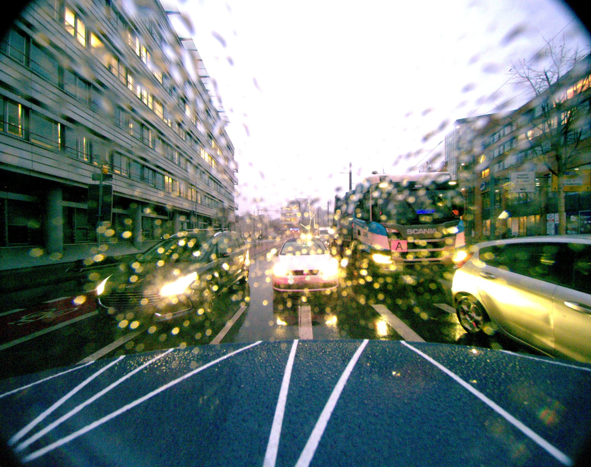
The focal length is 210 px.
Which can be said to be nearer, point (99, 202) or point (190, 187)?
point (99, 202)

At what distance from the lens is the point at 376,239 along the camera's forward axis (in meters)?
5.12

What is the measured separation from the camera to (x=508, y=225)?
3978 cm

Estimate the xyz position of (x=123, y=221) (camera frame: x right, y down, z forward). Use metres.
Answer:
(-13.66, -1.09, 16.41)

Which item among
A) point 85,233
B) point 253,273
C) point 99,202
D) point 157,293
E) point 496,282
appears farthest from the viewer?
point 85,233

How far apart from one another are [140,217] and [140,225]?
658 mm

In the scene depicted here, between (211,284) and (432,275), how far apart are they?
5155 millimetres

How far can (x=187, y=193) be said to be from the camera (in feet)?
78.8

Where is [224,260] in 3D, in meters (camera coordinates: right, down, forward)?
(-1.67, 0.57, 4.76)

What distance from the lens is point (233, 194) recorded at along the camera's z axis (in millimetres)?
47029

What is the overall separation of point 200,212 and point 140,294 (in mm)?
26887

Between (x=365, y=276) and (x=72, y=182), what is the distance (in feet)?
50.1

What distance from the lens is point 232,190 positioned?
4546 cm

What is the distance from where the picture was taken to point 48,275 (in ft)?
30.0

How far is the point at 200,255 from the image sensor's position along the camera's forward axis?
670 centimetres

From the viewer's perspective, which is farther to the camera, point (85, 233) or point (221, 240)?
point (85, 233)

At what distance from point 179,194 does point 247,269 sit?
64.6 feet

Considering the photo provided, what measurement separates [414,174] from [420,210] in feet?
4.98

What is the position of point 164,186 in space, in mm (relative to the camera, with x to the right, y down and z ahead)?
(-12241, -4536, 19157)

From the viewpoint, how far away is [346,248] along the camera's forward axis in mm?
8819

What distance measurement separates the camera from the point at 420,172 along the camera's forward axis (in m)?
4.89

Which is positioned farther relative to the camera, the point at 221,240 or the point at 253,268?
the point at 253,268

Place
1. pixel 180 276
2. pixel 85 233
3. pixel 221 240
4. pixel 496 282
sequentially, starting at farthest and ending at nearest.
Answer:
pixel 85 233 → pixel 221 240 → pixel 180 276 → pixel 496 282
